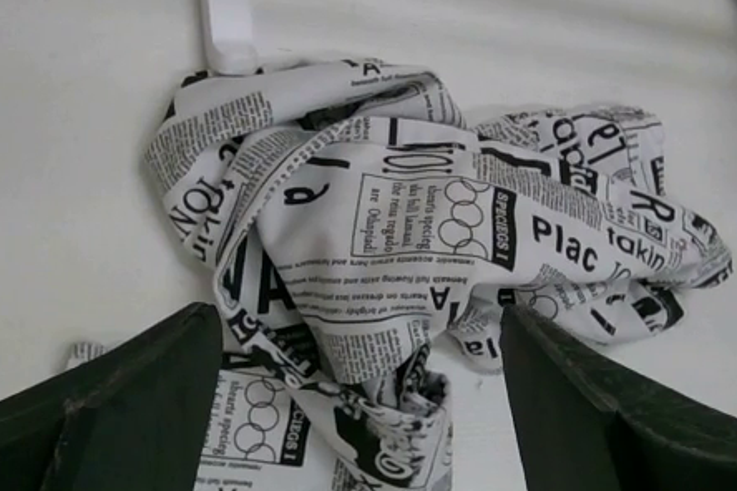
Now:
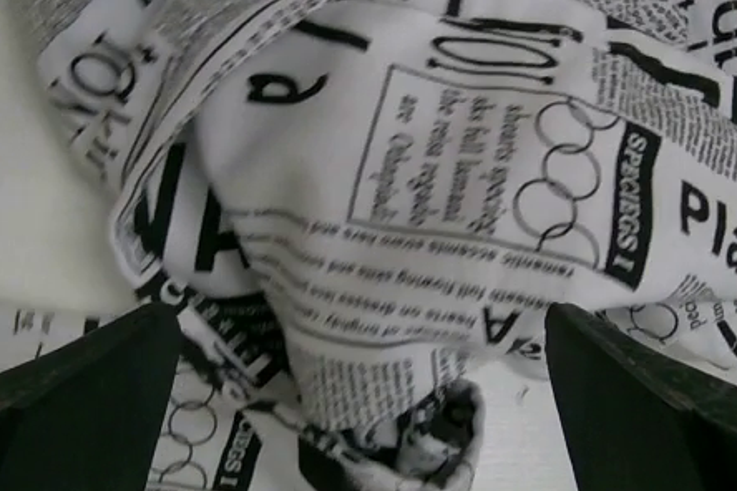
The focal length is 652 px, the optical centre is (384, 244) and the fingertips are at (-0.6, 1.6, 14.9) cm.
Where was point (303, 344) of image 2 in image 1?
[333, 330]
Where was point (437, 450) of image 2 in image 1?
[423, 402]
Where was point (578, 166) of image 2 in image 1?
[470, 211]
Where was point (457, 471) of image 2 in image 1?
[436, 411]
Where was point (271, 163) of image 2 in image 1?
[303, 235]
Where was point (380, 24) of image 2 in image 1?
[354, 153]
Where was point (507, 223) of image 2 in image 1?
[436, 242]
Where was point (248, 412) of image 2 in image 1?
[300, 395]
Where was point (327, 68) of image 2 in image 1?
[328, 180]
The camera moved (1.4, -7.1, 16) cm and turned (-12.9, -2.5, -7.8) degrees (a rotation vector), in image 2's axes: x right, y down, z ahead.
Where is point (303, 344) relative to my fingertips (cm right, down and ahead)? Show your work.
Match in image 1: (333, 330)
Lens distortion: small
With the camera's turn undone = (333, 330) rotated by (12.9, 2.5, 7.8) degrees = (361, 177)
Parallax in y = 177 - 344 = -167 px
Pixels from centre = 177 - 244 = -67 px
Depth = (focal length × move down - pixels from centre × move ahead) / parallax = (652 × (-7.1) - (-67) × 16) / (-167) = (-4629.2 - (-1072)) / (-167) = -3557.2 / (-167) = 21.3 cm
Right of the camera = (x - centre x) × depth / focal length = (303 - 384) × 21.3 / 652 = -2.6 cm
Down from the camera = (y - centre y) × depth / focal length = (344 - 244) × 21.3 / 652 = 3.3 cm
From the fingertips = (right, down, depth) - fingertips = (-2.6, 3.3, 21.3) - (-0.6, 1.6, 14.9) = (-2.0, 1.7, 6.4) cm
If I closed now, would that point be between the fingertips? no
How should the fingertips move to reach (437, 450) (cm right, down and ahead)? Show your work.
Match in image 1: (423, 402)
Lens distortion: small
With the camera's turn undone = (423, 402) rotated by (12.9, 2.5, 7.8) degrees = (439, 258)
Parallax in y = 258 - 450 = -192 px
Pixels from centre = 258 - 244 = 14 px
Depth = (focal length × move down - pixels from centre × move ahead) / parallax = (652 × (-7.1) - 14 × 16) / (-192) = (-4629.2 - 224) / (-192) = -4853.2 / (-192) = 25.3 cm
Right of the camera = (x - centre x) × depth / focal length = (437 - 384) × 25.3 / 652 = 2.1 cm
Down from the camera = (y - centre y) × depth / focal length = (450 - 244) × 25.3 / 652 = 8.0 cm
From the fingertips = (right, down, depth) - fingertips = (2.1, 8.0, 25.3) - (-0.6, 1.6, 14.9) = (2.7, 6.4, 10.4) cm
If I closed now, would that point be between the fingertips? no
